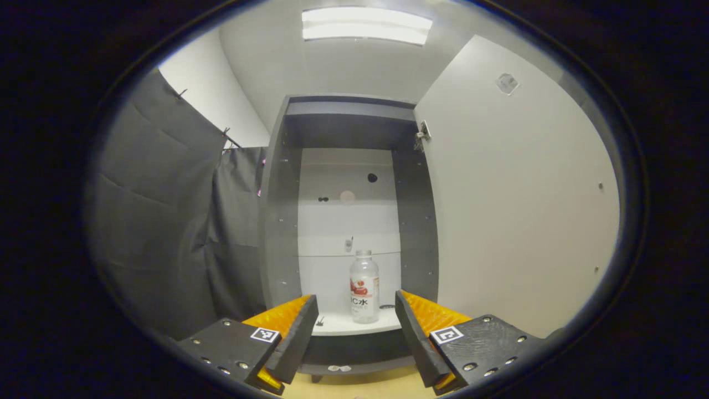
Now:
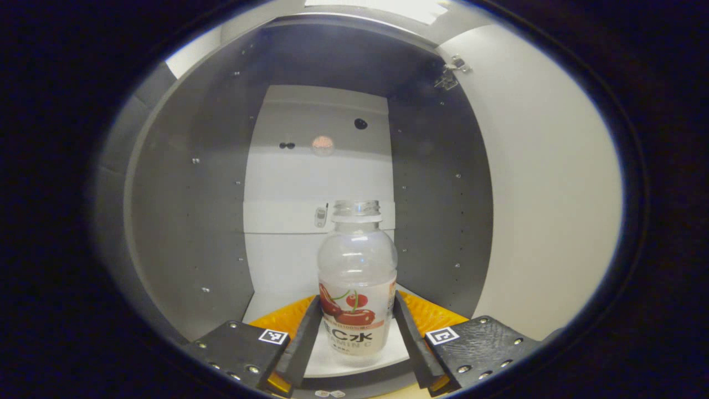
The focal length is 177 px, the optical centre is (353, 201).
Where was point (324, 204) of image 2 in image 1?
[350, 237]
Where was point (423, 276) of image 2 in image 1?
[415, 282]
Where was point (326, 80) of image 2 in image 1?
[343, 145]
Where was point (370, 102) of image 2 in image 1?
[378, 157]
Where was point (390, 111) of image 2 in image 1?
[394, 162]
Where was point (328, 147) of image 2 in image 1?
[351, 199]
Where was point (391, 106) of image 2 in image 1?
[394, 158]
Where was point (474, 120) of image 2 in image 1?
[433, 181]
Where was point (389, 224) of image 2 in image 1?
[395, 249]
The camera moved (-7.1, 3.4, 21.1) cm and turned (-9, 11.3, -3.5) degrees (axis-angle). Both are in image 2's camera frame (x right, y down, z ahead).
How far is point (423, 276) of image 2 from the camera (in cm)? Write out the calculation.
Same point in image 1: (415, 282)
Lens distortion: too large to triangulate
Estimated depth ≈ 32.3 cm
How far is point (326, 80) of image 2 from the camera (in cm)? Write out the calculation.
Same point in image 1: (343, 145)
Lens distortion: too large to triangulate
Estimated depth ≈ 39.4 cm
